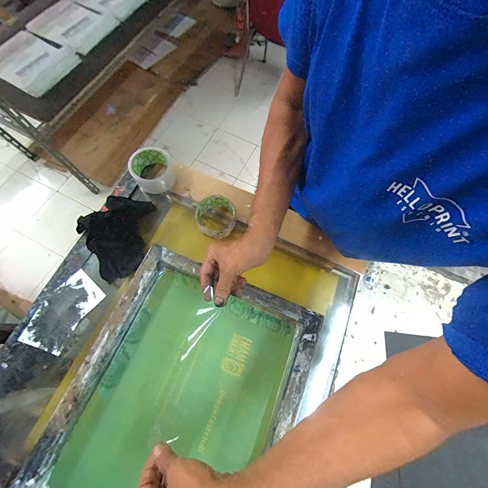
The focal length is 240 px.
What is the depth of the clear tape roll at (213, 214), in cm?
51.0
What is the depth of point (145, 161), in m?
0.506
